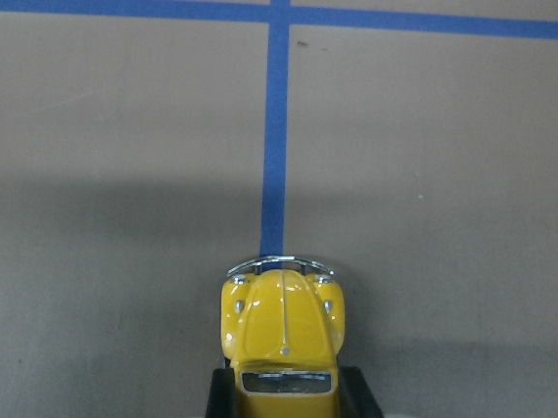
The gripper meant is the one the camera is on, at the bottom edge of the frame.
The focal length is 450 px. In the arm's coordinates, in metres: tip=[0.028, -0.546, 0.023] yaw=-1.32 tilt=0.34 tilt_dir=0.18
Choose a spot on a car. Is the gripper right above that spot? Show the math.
Car: pixel (283, 308)
Where the gripper would land: (285, 399)
Error right in the image ≈ -0.002 m
Error up in the image ≈ 0.030 m
Image right, in the arm's axes = (cos(yaw), sin(yaw)) = (cos(-1.32), sin(-1.32)) = (0.248, -0.969)
Image up, in the arm's axes = (-sin(yaw), cos(yaw)) = (0.969, 0.248)
Move = error right × image right + error up × image up = -0.002 × (0.248, -0.969) + 0.030 × (0.969, 0.248) = (0.029, 0.009) m
Target = tip + move = (0.028, -0.546) + (0.029, 0.009) = (0.057, -0.537) m
Length of the move = √(0.029² + 0.009²) = 0.030 m
Lined up (within 0.02 m)? 0.030 ≥ 0.02, so no
